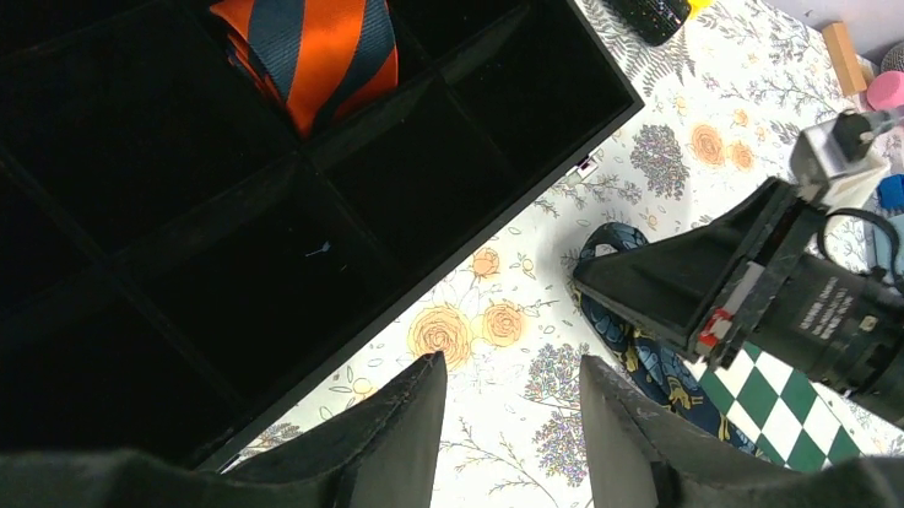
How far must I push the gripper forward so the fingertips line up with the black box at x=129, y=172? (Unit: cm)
10.9 cm
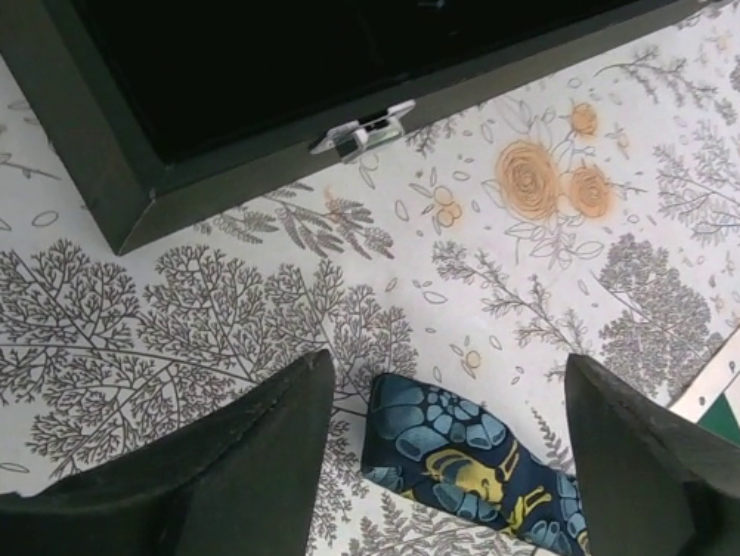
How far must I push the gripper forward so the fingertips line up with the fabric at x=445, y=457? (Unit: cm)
1.5 cm
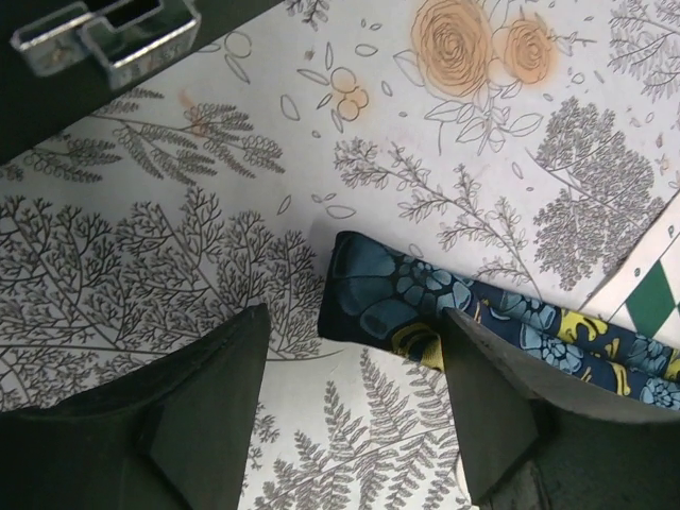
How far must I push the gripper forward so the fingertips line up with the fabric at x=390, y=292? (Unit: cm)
0.9 cm
